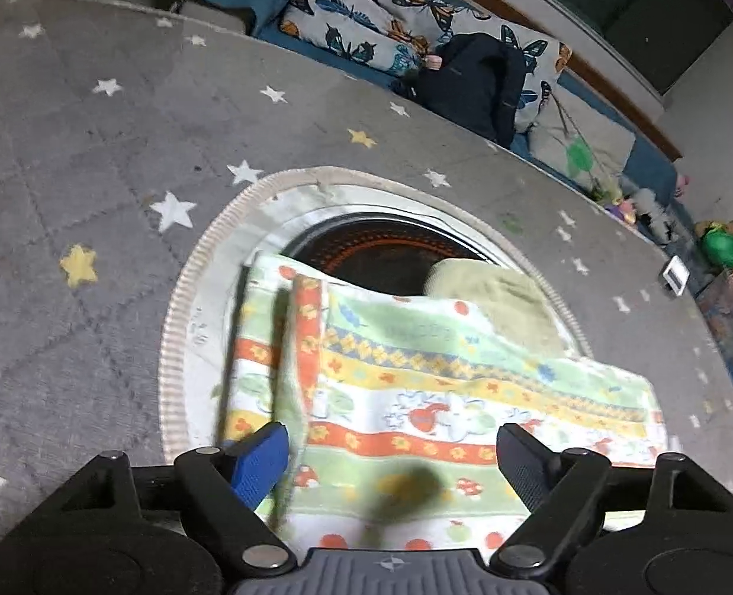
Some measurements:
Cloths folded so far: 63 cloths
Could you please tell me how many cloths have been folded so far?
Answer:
63 cloths
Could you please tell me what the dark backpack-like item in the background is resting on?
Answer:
A blue sofa with cushions
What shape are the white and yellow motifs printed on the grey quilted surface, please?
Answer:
Five-pointed stars
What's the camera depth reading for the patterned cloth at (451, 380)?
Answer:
The camera is 8.1 inches from the patterned cloth at (451, 380).
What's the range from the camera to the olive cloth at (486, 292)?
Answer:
10.5 inches.
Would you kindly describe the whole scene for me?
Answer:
A gripper with two black jaws is positioned over a colourful folded cloth with striped bands, which lies on a round mat beside an olive-coloured cloth. Around it is a grey quilted surface printed with white and yellow shapes. In the background there is a blue seat with butterfly-print cushions, a dark bag-like item and some colourful toy-like objects.
